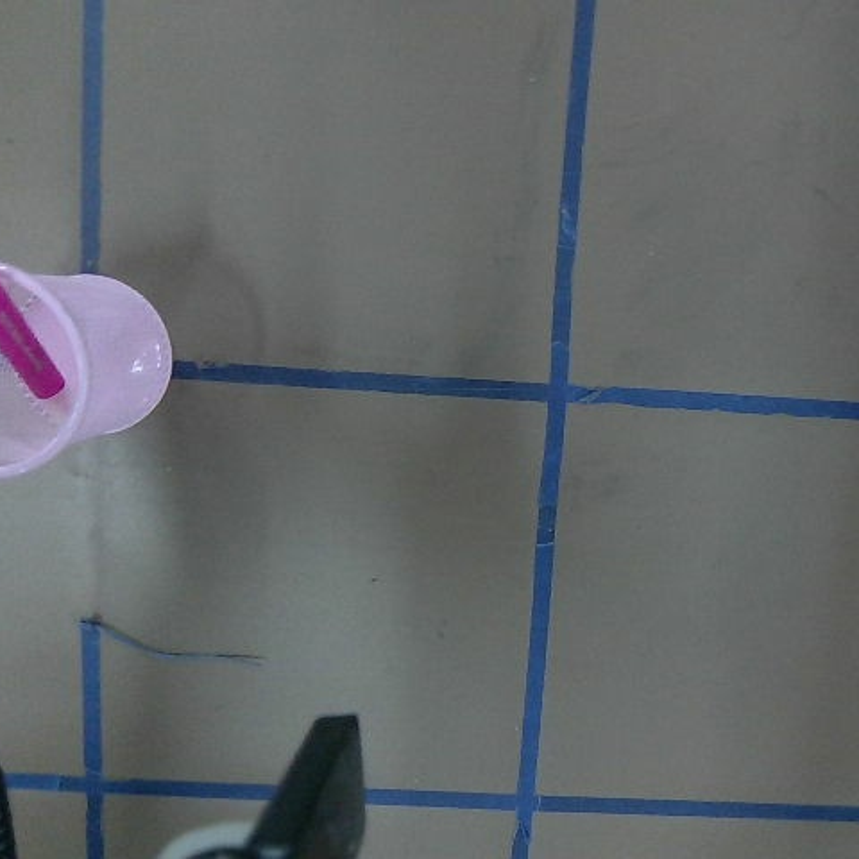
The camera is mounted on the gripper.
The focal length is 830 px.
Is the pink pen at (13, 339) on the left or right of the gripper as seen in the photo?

Left.

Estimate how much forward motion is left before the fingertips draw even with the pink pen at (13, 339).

Around 20 cm.

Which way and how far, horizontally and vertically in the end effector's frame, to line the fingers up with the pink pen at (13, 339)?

24 cm left, 7 cm up.

